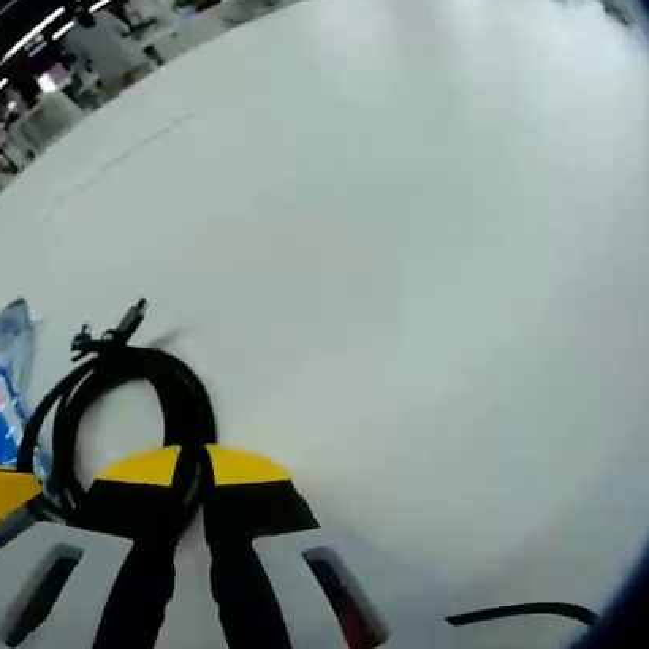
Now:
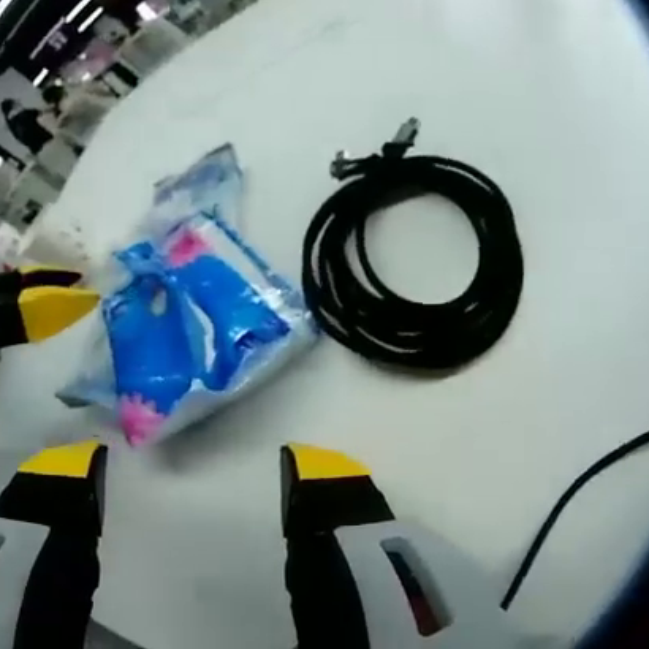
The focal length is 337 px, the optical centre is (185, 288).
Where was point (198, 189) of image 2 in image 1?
[2, 339]
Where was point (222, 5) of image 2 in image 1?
[117, 78]
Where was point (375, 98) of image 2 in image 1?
[149, 245]
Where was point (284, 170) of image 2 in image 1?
[61, 327]
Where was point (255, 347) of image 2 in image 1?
hidden
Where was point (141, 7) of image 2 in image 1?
[43, 78]
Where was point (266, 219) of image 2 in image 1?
[39, 379]
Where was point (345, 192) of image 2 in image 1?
[79, 373]
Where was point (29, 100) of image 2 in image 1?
out of view
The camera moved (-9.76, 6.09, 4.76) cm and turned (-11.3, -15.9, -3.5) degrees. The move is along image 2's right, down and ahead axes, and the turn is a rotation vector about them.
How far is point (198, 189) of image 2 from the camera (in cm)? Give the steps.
In image 1: (2, 339)
Lens distortion: too large to triangulate
Depth ≈ 27.0 cm
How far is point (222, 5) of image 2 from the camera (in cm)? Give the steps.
In image 1: (117, 78)
Lens distortion: too large to triangulate
Depth ≈ 196.3 cm
